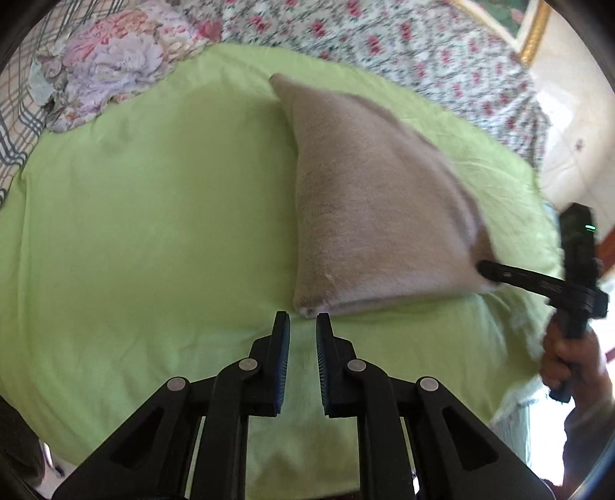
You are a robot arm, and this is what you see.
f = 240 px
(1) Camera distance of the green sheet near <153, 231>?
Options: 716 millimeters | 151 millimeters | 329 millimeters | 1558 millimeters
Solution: 151 millimeters
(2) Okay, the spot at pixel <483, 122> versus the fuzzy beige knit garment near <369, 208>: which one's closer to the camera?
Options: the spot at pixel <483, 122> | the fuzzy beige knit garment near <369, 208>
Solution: the fuzzy beige knit garment near <369, 208>
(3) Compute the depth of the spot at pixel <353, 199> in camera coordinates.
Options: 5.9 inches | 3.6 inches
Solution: 5.9 inches
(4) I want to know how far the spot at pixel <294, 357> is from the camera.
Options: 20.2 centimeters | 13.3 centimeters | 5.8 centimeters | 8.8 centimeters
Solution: 13.3 centimeters
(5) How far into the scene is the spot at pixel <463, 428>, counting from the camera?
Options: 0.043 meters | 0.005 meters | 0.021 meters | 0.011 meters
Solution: 0.043 meters
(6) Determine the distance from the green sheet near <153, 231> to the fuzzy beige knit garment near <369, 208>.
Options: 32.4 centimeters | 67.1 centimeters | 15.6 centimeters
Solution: 15.6 centimeters
